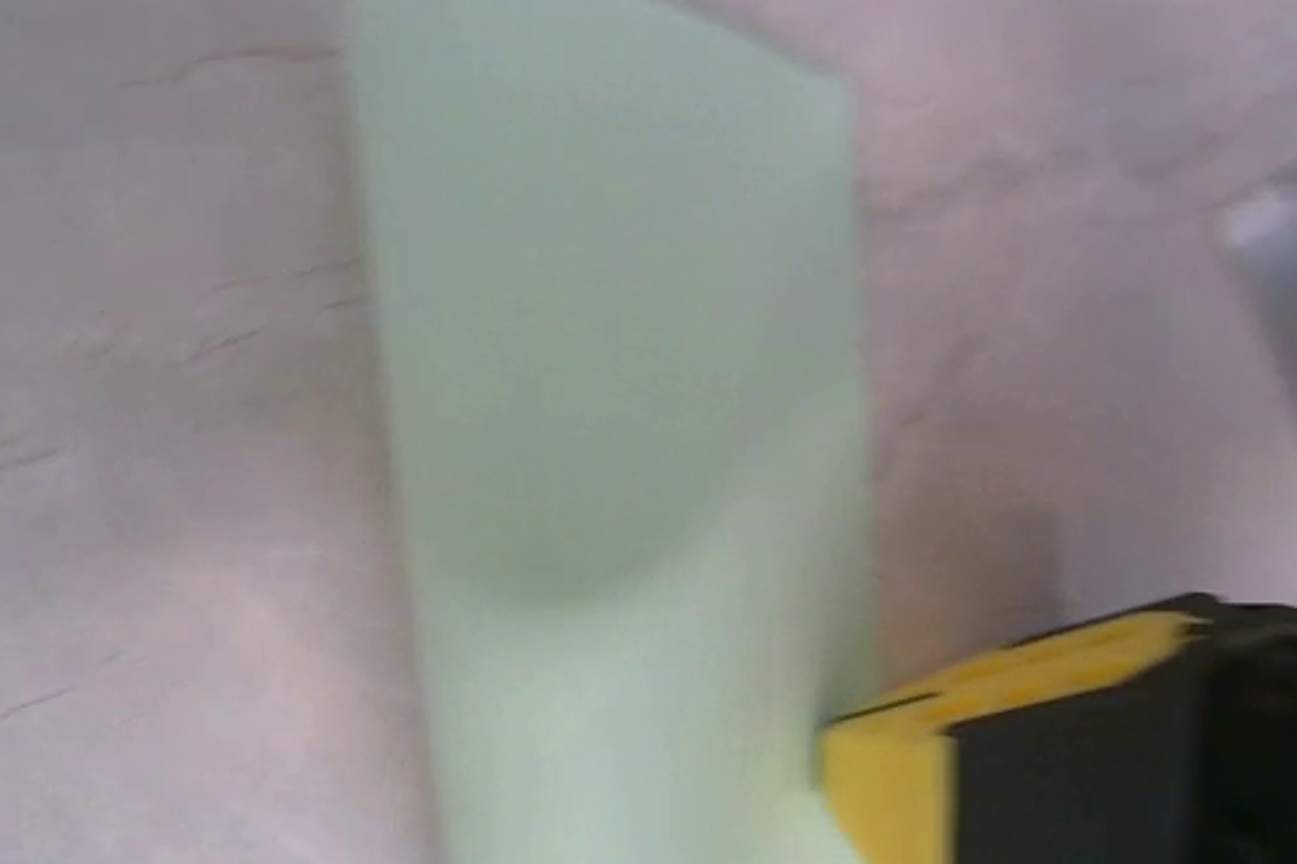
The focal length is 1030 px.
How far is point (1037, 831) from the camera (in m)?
0.143
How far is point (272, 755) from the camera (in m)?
0.143
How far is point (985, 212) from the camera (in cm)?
18.4
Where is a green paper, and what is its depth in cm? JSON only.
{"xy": [611, 184], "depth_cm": 15.3}
